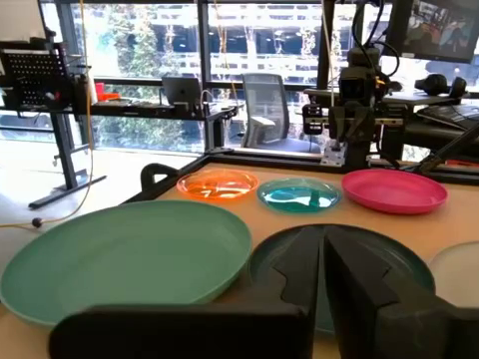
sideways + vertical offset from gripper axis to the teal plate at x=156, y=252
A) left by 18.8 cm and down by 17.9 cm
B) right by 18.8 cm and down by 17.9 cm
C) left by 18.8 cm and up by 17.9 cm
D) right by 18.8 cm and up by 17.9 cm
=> A
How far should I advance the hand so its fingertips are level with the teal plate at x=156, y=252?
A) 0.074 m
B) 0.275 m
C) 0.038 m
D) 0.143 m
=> B
